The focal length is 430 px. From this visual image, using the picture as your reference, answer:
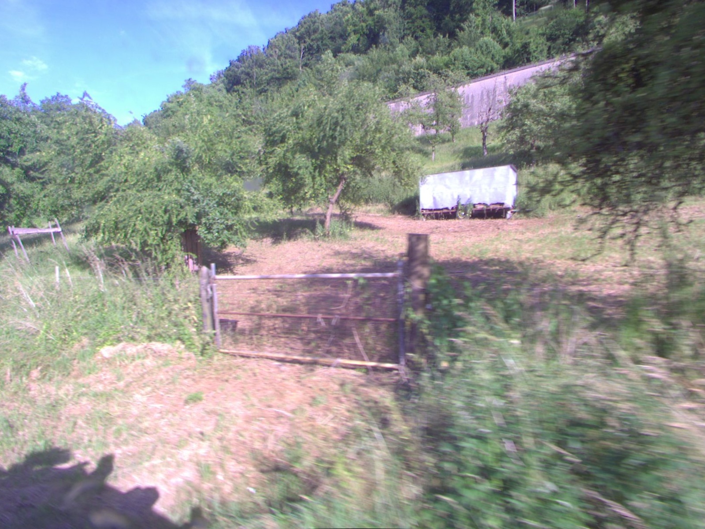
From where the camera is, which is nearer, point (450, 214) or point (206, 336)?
point (206, 336)

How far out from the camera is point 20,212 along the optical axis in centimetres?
2201

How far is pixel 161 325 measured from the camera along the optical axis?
6.63 m

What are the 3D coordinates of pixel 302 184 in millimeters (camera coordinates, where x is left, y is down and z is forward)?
(1789, -2807, 15809)

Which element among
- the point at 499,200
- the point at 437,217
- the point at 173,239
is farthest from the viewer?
the point at 437,217

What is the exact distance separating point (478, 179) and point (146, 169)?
53.0 ft

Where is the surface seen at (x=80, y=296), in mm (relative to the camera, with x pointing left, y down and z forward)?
(5141, 580, 8239)

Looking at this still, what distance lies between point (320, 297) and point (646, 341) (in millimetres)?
7432

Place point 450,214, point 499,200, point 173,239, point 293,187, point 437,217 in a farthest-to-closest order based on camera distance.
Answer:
point 437,217, point 450,214, point 499,200, point 293,187, point 173,239

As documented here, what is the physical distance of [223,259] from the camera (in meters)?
18.0

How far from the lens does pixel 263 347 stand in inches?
273

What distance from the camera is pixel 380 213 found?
2696 cm

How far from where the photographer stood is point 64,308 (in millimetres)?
7651

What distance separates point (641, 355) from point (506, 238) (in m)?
13.8

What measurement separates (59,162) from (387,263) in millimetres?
10043

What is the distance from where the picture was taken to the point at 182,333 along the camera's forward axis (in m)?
6.44

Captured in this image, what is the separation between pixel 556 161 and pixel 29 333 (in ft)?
28.8

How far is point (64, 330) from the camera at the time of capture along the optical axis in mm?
7118

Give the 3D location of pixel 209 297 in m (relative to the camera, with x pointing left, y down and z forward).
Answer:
(2.19, 0.49, 6.64)

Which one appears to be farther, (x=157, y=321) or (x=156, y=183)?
(x=156, y=183)

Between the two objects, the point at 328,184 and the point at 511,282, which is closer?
the point at 511,282

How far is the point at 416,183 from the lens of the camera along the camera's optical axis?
18788 mm

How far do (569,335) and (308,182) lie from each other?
42.6 feet
